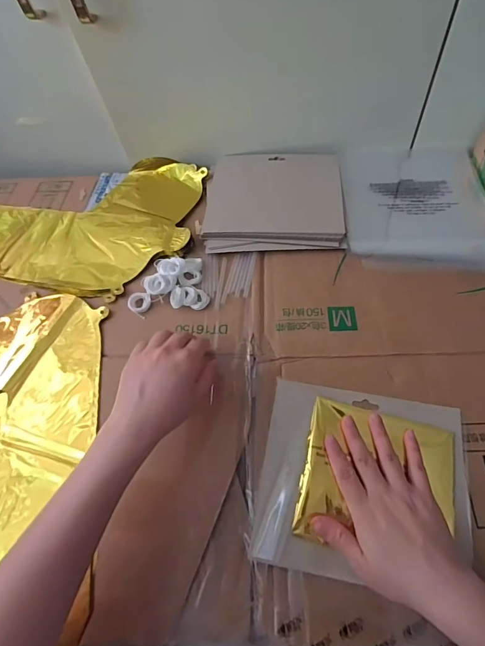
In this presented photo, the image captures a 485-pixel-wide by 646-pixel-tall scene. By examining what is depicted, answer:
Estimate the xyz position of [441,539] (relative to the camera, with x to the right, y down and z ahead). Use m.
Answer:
(0.168, 0.180, 0.331)

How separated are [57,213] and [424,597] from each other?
636mm

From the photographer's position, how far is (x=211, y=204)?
1.784ft

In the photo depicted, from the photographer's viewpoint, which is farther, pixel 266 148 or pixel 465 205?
pixel 266 148

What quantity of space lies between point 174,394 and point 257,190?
325 mm

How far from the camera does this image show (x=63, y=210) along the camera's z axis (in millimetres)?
595

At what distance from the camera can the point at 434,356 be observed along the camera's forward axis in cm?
41.9

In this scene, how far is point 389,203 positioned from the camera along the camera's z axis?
536 mm

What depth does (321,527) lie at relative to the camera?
353mm

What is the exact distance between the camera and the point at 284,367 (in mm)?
437

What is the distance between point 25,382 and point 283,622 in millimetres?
359

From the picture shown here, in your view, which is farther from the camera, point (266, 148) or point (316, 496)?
point (266, 148)

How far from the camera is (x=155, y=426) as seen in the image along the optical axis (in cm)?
34.7

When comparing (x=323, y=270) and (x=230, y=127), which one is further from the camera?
(x=230, y=127)

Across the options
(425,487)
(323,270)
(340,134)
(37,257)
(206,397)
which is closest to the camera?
(425,487)

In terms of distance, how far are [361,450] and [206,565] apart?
174 mm

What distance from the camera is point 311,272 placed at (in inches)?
19.46

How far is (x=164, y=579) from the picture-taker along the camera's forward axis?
0.371 m

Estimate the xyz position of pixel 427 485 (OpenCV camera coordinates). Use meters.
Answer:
(0.174, 0.150, 0.363)

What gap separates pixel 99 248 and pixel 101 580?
1.241 ft

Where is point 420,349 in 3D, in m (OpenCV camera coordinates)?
(0.203, 0.029, 0.424)

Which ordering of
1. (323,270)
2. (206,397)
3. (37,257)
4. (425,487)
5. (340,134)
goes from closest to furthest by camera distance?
(425,487) → (206,397) → (323,270) → (37,257) → (340,134)

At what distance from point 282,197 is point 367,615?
18.45 inches
